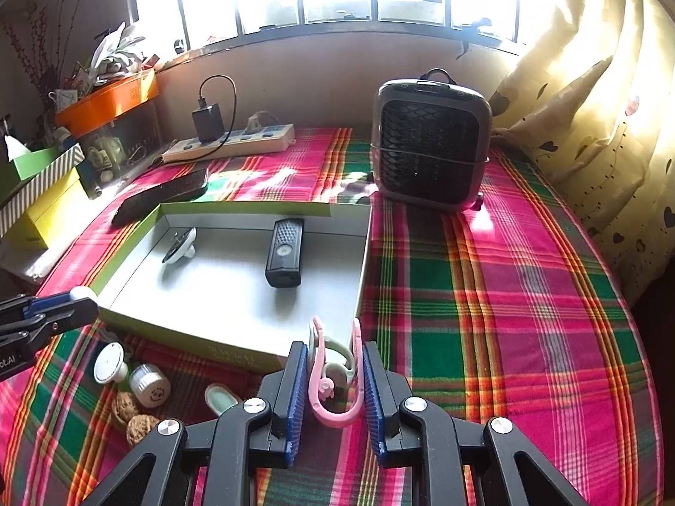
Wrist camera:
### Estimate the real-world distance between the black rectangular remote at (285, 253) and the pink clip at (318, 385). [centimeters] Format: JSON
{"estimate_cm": 13.7}

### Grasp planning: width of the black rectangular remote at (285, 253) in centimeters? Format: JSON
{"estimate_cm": 2.6}

